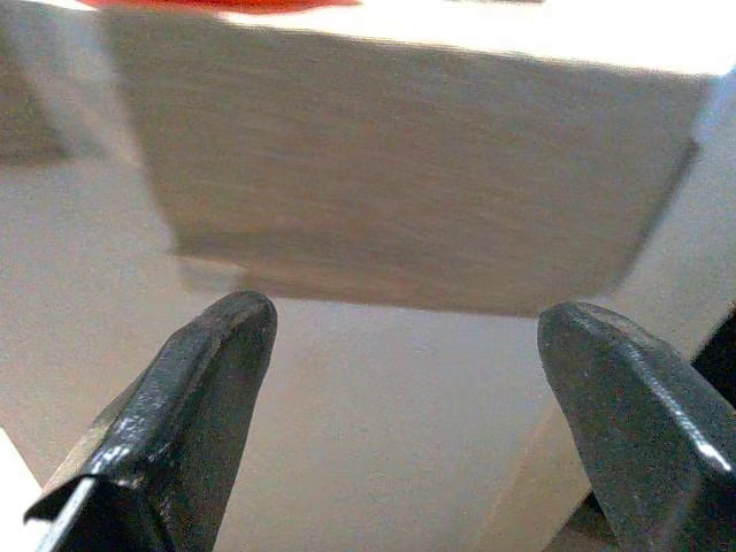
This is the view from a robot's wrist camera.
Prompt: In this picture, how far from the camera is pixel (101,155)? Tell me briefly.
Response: 11.7 inches or so.

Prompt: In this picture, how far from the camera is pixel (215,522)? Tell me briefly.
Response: 2.9 inches or so.

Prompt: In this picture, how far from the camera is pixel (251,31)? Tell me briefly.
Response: 9.7 inches or so.

